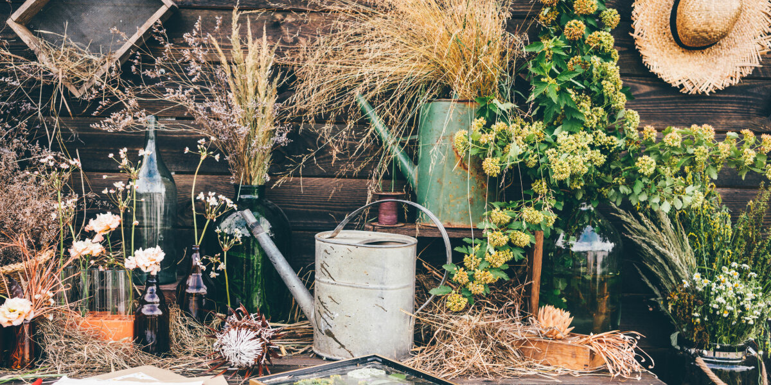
the galvanized watering can at [356, 289], width
Give it in feet. Digits only.
1.5
What's the end-to-end length of the green metal watering can at [441, 162]? Give it in feet. Digits only.
1.4
The green metal watering can at [441, 162] is how far from the galvanized watering can at [356, 289]? Give it in feet. Digits only.
1.3
